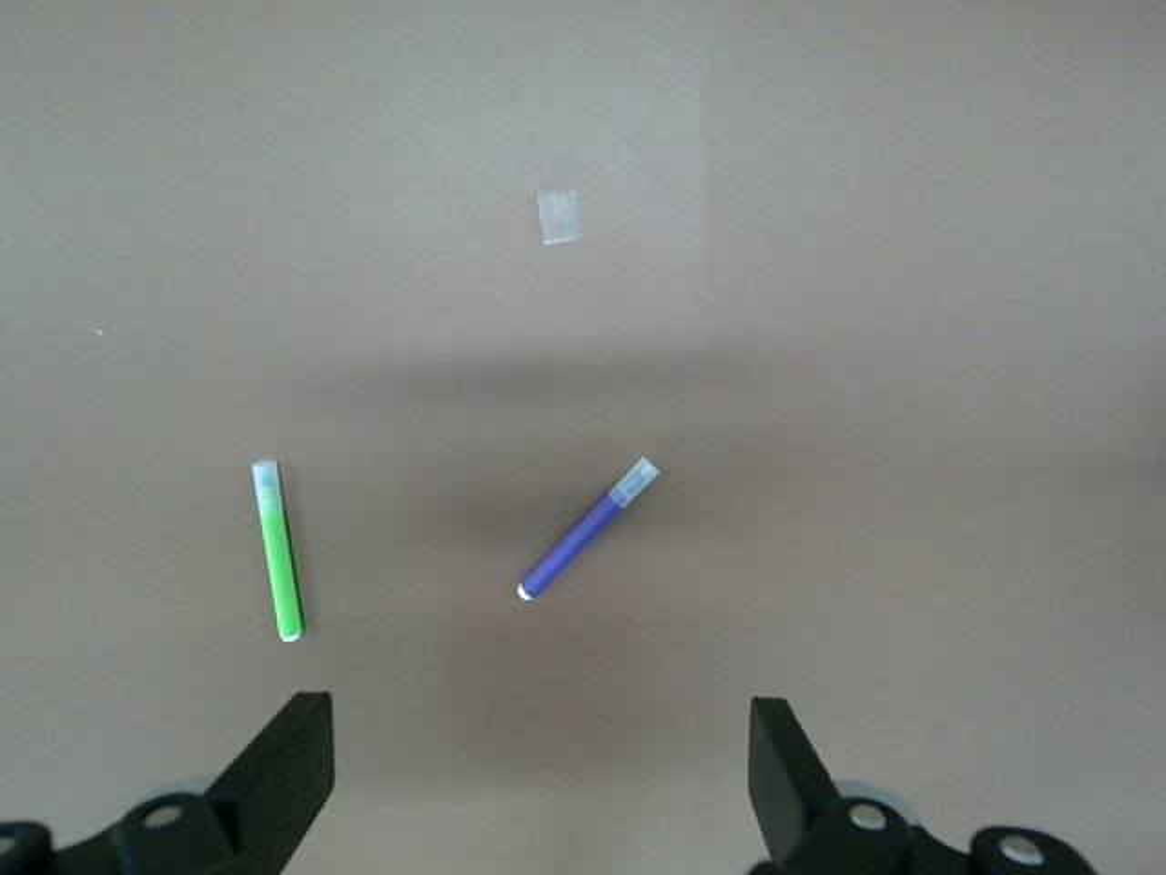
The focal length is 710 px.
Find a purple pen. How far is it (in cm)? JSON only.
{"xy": [587, 531], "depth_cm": 48.8}
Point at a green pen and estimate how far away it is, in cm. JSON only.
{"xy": [277, 551], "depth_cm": 48.6}
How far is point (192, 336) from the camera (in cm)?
45.2
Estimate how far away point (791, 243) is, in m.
0.448
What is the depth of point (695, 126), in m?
0.428
